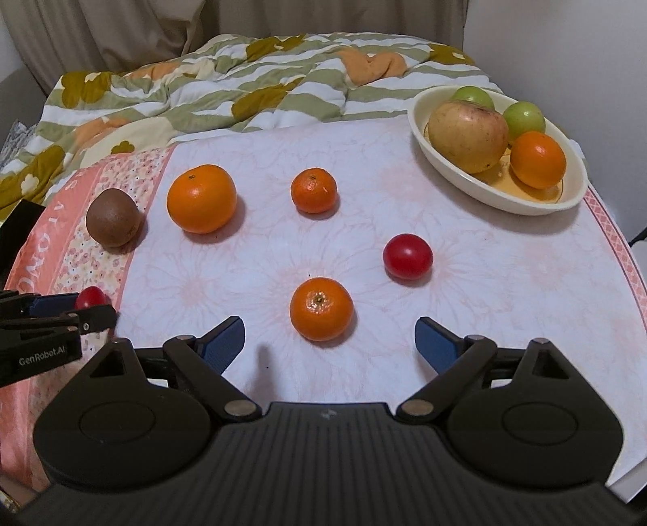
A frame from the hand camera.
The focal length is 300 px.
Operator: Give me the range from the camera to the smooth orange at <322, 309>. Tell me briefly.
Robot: In this image, the depth of the smooth orange at <322, 309> is roughly 16.2 cm.
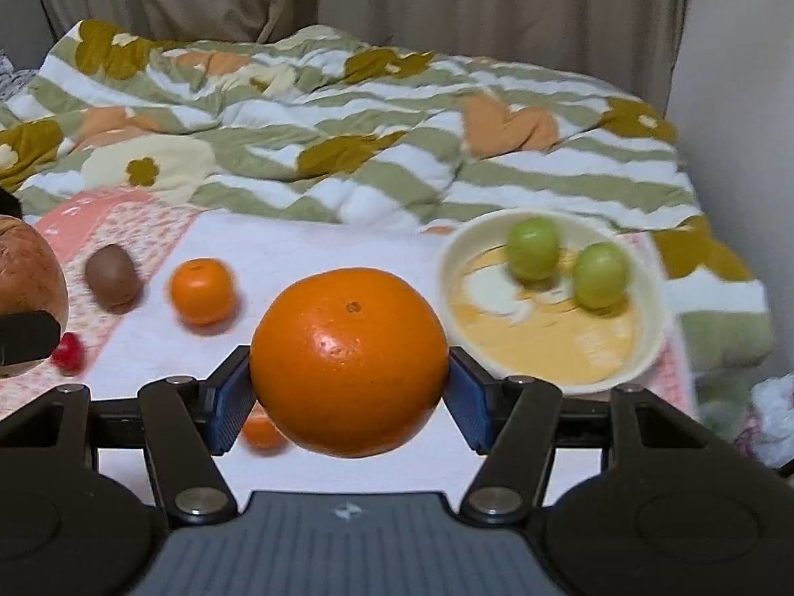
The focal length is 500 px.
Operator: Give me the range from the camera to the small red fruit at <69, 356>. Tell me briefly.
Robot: In this image, the depth of the small red fruit at <69, 356> is roughly 35.0 cm.
